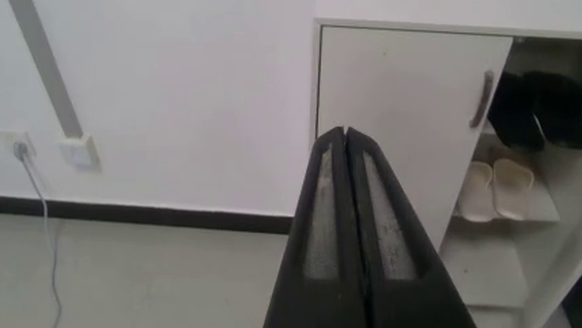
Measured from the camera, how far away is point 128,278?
43.14 inches

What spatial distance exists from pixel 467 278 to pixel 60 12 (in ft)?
3.135

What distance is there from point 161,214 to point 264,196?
0.278 m

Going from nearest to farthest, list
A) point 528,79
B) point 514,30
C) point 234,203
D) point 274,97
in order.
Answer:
point 514,30 < point 528,79 < point 274,97 < point 234,203

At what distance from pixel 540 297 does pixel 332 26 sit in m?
0.709

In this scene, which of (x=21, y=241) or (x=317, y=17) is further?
(x=21, y=241)

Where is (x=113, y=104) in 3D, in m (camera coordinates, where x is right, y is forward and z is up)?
(-0.371, 0.950, 0.126)

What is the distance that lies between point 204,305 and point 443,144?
68.9 centimetres

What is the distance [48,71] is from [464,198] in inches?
33.17

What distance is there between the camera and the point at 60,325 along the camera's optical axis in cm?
102.1

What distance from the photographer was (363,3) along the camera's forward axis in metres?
0.540

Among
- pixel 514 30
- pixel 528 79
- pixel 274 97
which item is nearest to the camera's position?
pixel 514 30

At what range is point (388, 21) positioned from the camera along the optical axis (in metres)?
0.506

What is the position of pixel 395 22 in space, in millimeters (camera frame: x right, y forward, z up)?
(119, 506, 162)

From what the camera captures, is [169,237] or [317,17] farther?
[169,237]

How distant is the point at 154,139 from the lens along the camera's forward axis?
100.5 cm

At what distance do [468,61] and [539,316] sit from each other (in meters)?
0.620

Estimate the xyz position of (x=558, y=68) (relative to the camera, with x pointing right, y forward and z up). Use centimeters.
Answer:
(49.6, 80.9, 17.7)

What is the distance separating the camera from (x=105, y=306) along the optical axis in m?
1.049

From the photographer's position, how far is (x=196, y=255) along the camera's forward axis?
3.721 feet

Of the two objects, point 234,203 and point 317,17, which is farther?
point 234,203

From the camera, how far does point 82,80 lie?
917 mm

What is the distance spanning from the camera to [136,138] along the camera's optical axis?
1.006 meters
